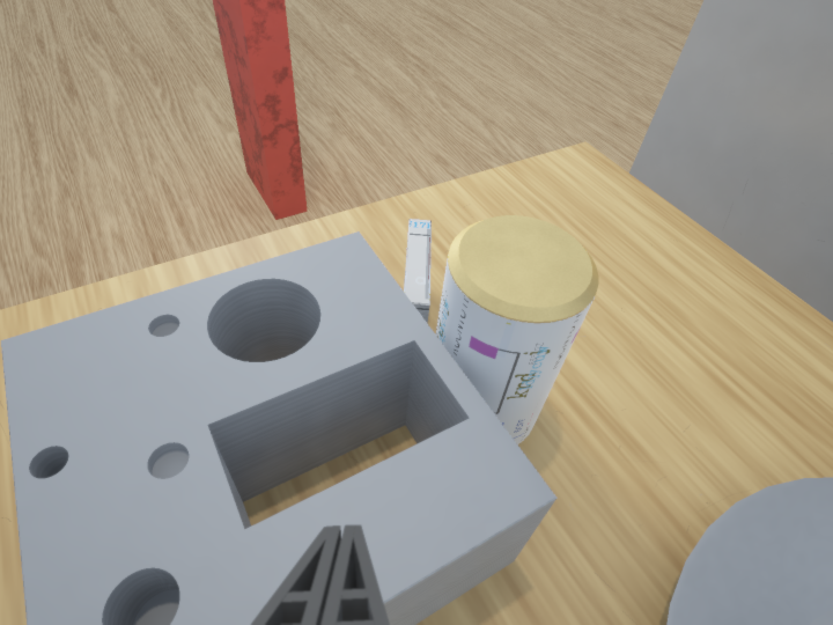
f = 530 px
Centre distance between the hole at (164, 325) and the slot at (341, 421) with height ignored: 10 centimetres
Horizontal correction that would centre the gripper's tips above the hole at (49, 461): 13 centimetres
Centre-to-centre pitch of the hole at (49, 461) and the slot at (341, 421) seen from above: 11 centimetres
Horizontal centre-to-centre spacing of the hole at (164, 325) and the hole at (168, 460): 7 centimetres
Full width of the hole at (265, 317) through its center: 5 centimetres
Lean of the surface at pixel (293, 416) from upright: 0 degrees
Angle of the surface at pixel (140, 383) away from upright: 90 degrees
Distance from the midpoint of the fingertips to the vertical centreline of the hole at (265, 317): 14 centimetres
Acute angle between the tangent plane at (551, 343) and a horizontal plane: 90 degrees
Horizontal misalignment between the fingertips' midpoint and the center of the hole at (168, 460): 9 centimetres
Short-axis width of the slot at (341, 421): 5 centimetres
